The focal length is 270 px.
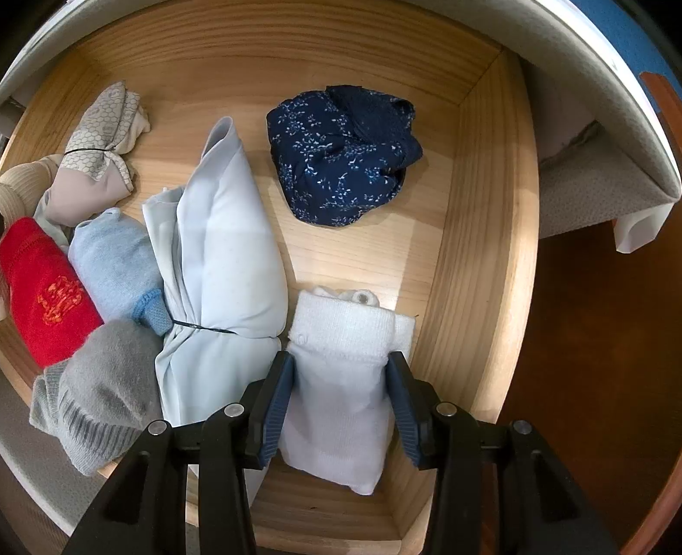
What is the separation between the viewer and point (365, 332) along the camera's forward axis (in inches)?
4.06

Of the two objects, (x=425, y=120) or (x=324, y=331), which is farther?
(x=425, y=120)

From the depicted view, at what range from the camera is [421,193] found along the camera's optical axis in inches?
6.17

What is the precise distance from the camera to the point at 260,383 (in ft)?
0.30

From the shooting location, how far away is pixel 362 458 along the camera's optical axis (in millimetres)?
101

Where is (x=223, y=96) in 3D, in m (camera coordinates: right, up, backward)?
(-0.086, 0.135, -0.149)

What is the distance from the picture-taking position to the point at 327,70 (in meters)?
0.16

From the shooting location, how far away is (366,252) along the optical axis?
14.8cm

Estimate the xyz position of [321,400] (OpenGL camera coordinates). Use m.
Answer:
(-0.008, -0.052, -0.104)

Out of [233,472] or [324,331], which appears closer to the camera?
[233,472]

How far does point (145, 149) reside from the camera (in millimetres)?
140

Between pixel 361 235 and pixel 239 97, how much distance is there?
137 millimetres

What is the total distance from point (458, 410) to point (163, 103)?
0.872 ft

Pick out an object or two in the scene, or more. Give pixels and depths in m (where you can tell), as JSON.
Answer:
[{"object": "open wooden drawer", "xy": [481, 204]}, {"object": "white rolled garment", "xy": [339, 369], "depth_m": 0.102}, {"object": "grey knit roll", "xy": [102, 386]}]

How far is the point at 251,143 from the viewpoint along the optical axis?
0.484ft

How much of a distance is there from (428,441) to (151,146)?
9.12 inches

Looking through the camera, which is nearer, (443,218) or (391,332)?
(391,332)
